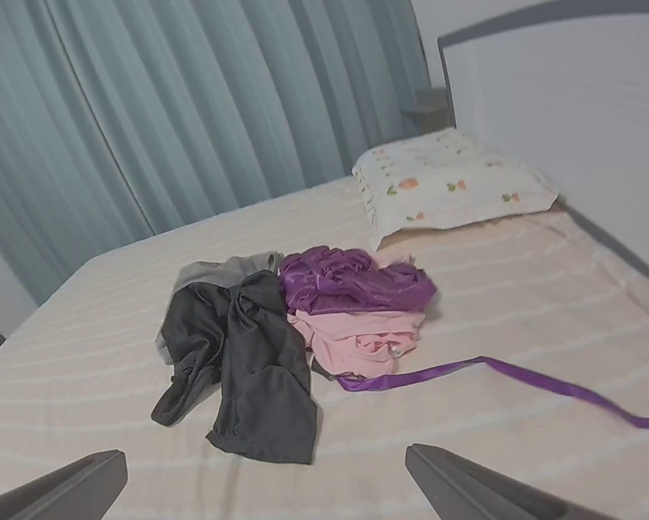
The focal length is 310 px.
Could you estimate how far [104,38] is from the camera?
1.166 meters

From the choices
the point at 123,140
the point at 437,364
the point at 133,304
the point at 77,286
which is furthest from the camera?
the point at 123,140

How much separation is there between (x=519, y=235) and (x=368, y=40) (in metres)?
1.211

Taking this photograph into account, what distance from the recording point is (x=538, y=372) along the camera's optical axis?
1.132 ft

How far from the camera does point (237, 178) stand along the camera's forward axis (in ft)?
5.233

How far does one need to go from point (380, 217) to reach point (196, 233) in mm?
811

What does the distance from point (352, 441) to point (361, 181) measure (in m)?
0.913

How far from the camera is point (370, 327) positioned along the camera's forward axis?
0.431 metres

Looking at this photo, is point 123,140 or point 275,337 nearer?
point 275,337

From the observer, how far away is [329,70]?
137.7 cm

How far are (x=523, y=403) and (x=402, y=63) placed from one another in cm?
154.5

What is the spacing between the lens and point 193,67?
1305 mm

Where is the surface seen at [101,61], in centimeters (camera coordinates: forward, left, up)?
(122.2, 110.6, 111.1)

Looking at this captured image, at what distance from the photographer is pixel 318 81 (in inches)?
54.61

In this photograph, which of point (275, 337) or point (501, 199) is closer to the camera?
point (275, 337)

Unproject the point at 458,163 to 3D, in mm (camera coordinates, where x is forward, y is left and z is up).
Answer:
(774, -345, 247)

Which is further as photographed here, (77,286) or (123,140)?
(123,140)

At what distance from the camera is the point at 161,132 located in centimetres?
144.9

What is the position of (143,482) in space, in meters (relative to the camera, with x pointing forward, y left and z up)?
(0.304, 0.238, -0.303)

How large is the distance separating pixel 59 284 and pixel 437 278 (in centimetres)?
272.4

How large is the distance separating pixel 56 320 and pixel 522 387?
53.26 inches

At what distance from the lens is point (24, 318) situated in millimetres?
1838

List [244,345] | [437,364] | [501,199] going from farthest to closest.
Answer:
[501,199]
[244,345]
[437,364]
